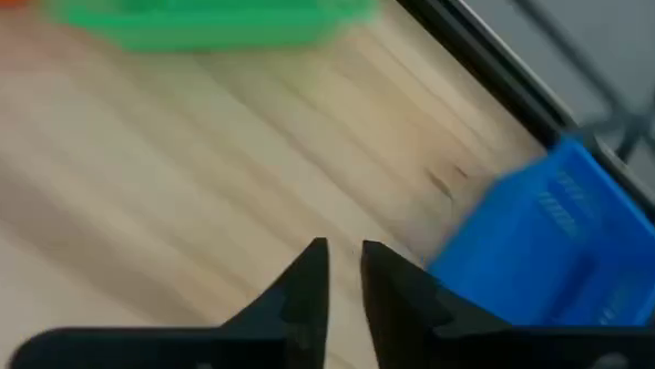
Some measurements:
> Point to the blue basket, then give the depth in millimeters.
(555, 248), 286 millimetres
